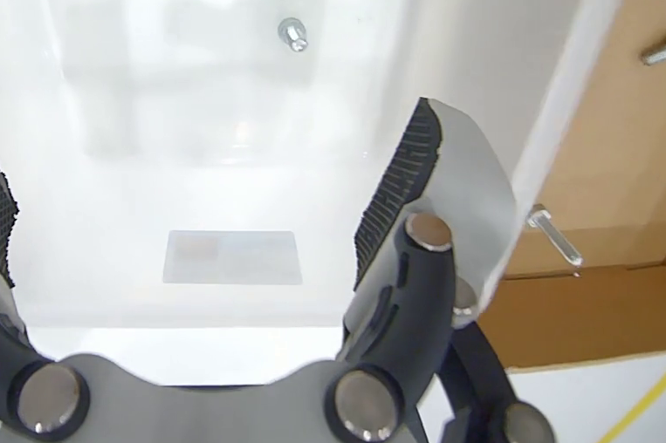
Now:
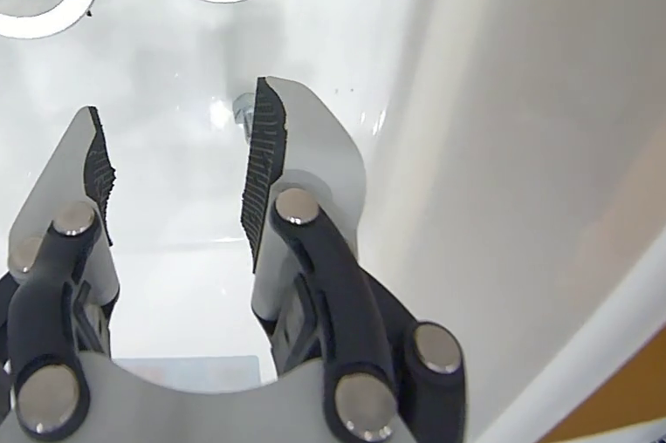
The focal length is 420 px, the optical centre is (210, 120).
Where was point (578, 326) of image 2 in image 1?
[530, 117]
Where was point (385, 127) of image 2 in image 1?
[397, 50]
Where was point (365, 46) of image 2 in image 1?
out of view
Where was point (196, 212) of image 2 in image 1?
[244, 124]
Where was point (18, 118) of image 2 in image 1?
[116, 31]
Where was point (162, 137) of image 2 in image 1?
[223, 52]
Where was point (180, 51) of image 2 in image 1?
out of view
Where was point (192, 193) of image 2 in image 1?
[242, 105]
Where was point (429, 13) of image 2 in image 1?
out of view
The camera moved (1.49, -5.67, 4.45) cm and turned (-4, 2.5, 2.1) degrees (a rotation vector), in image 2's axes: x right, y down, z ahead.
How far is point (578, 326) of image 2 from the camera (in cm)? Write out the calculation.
Same point in image 1: (530, 117)
Lens distortion: too large to triangulate
Depth by eye ≈ 8.1 cm
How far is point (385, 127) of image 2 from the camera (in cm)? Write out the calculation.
Same point in image 1: (397, 50)
Lens distortion: small
Without the rotation = (397, 50) rotated by (4, -2.5, -2.1) degrees = (375, 15)
Parallax in y = 15 - 127 = -112 px
Pixels from centre = 15 - 120 = -105 px
Depth = (focal length × move down - pixels from centre × move ahead) / parallax = (420 × (-5.67) - (-105) × 4.45) / (-112) = (-2381.4 - (-467.25)) / (-112) = -1914.15 / (-112) = 17.1 cm
